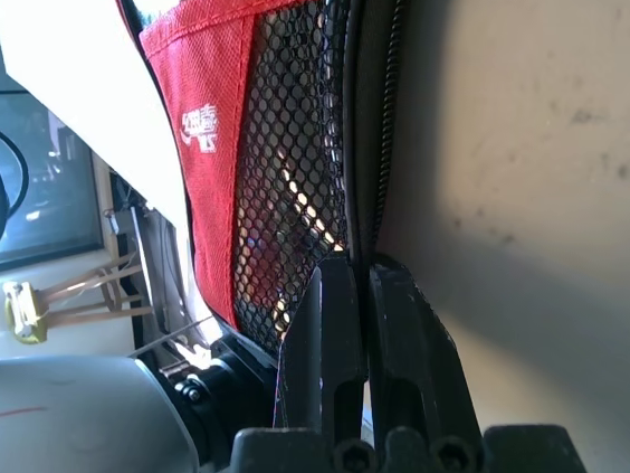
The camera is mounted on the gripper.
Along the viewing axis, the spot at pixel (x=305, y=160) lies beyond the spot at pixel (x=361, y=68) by 1 in.
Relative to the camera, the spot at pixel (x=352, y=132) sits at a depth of 4 in.
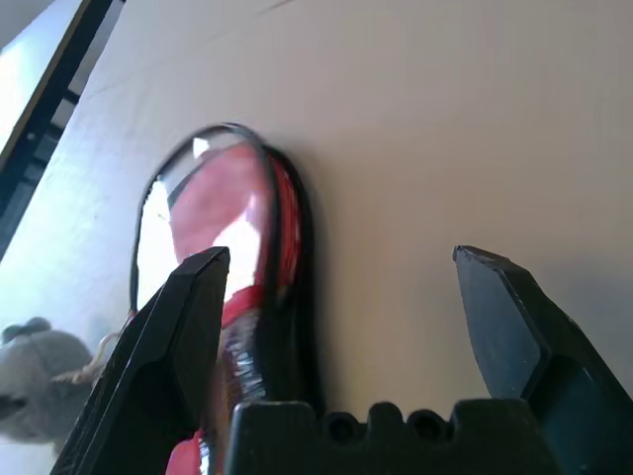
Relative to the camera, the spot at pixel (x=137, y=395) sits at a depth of 3 in.
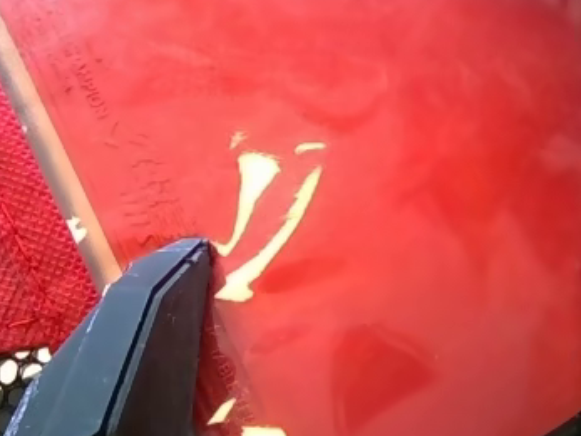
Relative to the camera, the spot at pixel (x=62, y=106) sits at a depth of 5 in.
